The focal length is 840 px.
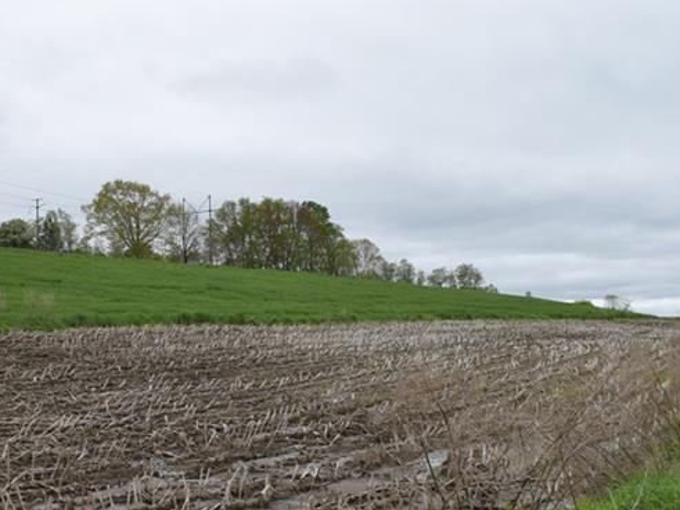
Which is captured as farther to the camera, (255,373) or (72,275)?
(72,275)

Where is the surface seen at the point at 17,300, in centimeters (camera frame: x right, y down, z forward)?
(-1313, 184, 3286)

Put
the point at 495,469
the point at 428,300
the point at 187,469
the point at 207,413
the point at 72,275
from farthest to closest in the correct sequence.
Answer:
the point at 428,300 > the point at 72,275 > the point at 207,413 > the point at 187,469 > the point at 495,469

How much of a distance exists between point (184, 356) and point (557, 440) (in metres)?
14.6

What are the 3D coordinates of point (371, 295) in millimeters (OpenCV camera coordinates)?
(2343, 3222, 65355)

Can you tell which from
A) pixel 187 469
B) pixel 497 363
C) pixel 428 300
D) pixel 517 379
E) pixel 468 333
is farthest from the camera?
pixel 428 300

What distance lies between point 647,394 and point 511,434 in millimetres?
3486

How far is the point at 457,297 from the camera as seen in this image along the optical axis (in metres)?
73.7

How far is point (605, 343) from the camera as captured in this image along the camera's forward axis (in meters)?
33.7

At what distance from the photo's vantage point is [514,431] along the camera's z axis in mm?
10548

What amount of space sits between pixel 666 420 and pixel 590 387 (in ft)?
18.7

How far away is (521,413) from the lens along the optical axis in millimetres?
12194

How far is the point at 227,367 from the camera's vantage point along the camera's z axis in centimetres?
1990

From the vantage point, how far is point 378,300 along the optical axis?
62659mm

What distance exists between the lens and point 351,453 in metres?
10.8

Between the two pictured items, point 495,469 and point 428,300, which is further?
point 428,300

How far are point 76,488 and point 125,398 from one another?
621cm

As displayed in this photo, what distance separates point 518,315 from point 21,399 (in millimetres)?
54439

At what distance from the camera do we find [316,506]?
26.0 ft

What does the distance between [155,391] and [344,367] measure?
20.5ft

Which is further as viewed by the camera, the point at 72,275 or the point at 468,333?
the point at 72,275

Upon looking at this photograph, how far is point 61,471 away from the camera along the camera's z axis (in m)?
8.96

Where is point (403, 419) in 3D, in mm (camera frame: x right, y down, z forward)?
(948, 2516, 12883)
